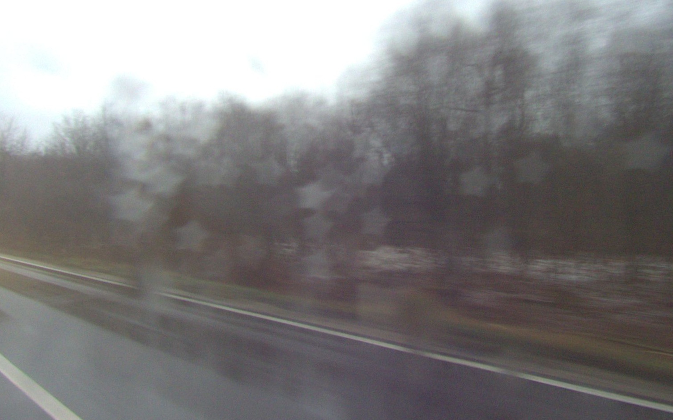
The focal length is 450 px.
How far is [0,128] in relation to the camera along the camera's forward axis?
168ft

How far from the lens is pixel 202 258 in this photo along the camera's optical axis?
2076 cm

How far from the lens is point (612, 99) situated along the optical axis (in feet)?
41.1

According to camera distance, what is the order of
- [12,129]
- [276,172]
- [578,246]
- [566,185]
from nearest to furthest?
[566,185] < [578,246] < [276,172] < [12,129]

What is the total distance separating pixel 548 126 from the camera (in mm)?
14500

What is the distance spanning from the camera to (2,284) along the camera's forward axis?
10.1m

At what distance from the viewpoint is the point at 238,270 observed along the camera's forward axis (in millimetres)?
17931

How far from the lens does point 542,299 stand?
54.6 feet

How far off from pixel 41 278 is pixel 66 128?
3822 centimetres

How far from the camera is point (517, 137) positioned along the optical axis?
43.6 ft

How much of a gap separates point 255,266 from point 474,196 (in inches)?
393

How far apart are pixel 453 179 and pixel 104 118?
3431cm

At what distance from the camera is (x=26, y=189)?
2201 inches

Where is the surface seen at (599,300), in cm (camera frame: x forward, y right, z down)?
(1627, 971, 323)

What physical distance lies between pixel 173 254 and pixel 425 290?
11125 millimetres

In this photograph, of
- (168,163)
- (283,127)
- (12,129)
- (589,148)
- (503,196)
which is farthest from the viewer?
(12,129)

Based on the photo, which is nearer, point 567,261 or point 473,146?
point 473,146

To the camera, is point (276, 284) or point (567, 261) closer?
point (567, 261)

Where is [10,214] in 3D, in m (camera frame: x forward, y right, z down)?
(46.84, -33.70, 0.44)

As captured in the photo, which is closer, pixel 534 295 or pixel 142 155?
pixel 534 295

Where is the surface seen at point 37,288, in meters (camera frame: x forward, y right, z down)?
(9.90, -6.54, 1.67)

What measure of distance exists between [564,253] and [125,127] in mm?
30134

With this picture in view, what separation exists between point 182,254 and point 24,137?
1670 inches
